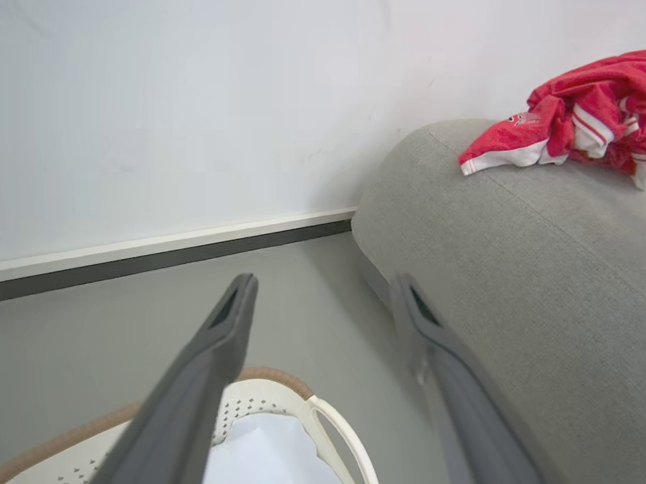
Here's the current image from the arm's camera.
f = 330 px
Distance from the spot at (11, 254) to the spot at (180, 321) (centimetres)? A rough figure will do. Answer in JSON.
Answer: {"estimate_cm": 24}
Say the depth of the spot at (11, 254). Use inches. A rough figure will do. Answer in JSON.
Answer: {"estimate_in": 16}
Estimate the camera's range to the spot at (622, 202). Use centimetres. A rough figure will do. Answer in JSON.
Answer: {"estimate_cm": 39}
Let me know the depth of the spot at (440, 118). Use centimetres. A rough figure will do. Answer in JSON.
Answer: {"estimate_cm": 70}
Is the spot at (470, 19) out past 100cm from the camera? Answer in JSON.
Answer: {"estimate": false}
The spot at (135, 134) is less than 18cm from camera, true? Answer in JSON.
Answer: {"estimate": false}
